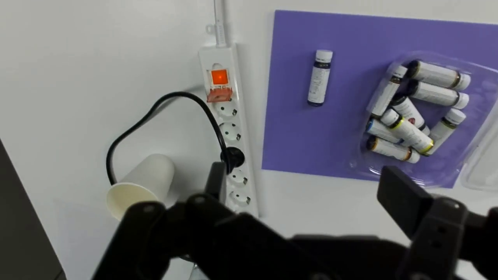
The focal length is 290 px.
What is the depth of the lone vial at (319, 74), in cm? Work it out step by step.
Actual span ≈ 7.9 cm
Edge pixels: (315, 105), (324, 49)
Apparent span = √((324 − 315)² + (105 − 49)²) = 57 px
Depth = focal length × actual span ÷ apparent span = 290 × 7.9 ÷ 57 = 40.2 cm
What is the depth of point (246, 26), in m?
0.403
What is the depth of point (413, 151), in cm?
44.6
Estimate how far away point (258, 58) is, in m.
0.422
